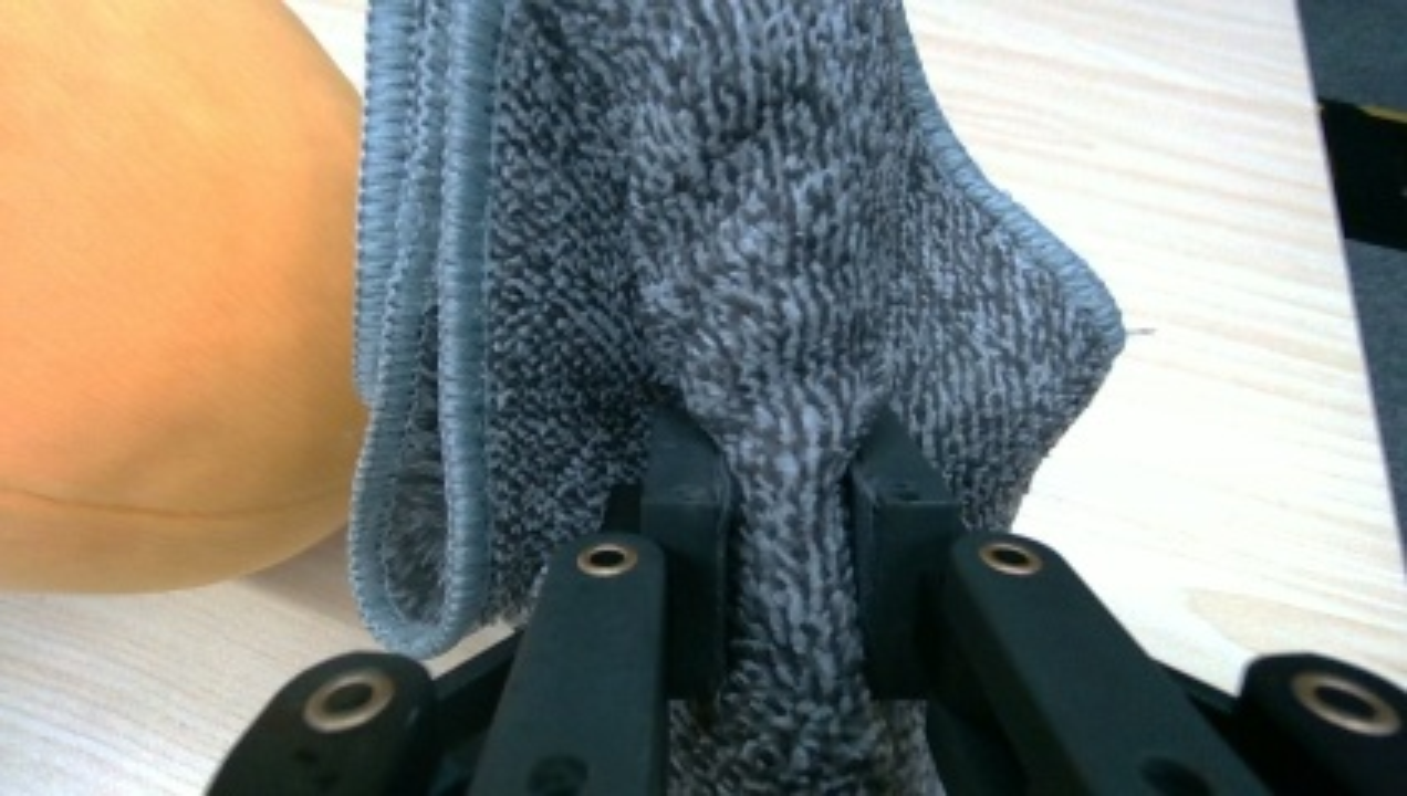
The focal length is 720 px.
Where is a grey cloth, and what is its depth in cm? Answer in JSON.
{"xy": [685, 220], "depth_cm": 8.3}
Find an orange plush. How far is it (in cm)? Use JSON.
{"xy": [184, 409], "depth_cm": 11.7}
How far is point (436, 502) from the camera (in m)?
0.108
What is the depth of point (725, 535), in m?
0.080
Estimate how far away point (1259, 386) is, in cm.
22.1
